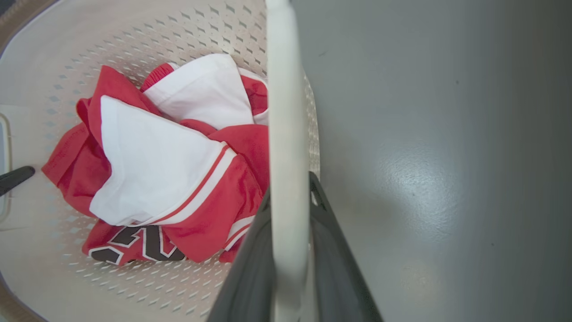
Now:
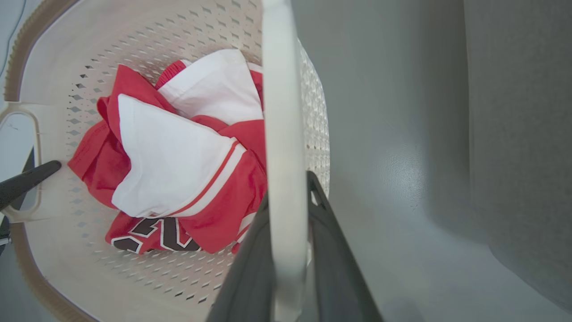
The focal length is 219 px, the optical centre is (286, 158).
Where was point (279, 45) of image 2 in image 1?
moved
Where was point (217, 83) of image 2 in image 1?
moved
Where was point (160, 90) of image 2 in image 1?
moved
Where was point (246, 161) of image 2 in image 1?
moved
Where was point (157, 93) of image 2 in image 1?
moved
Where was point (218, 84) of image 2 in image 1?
moved
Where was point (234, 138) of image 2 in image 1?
moved
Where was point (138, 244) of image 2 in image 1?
moved
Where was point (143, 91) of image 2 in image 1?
moved
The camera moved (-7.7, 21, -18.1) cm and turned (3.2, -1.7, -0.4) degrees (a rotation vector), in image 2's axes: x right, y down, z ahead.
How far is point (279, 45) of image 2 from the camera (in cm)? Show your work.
Same point in image 1: it moved, so can't triangulate
Depth by eye ≈ 6.8 cm
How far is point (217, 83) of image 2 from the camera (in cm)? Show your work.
Same point in image 1: it moved, so can't triangulate
Depth by eye ≈ 18.7 cm
